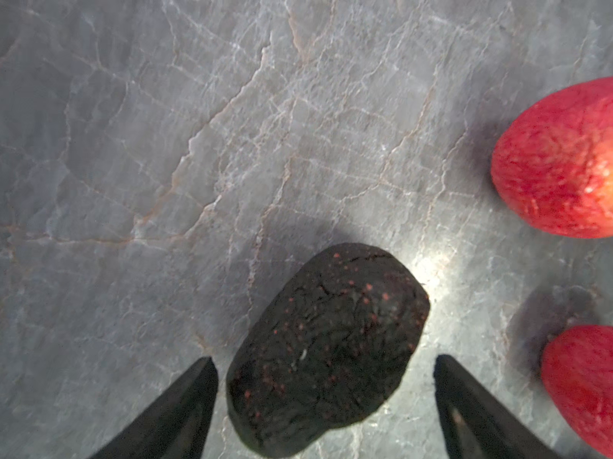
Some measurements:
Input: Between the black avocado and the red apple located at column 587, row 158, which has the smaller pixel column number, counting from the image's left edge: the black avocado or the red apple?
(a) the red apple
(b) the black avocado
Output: (b)
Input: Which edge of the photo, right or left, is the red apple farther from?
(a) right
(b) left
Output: (b)
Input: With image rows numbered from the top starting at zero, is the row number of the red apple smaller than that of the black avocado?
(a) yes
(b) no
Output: (a)
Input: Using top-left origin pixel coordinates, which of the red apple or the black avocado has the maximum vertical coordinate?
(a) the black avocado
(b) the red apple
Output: (a)
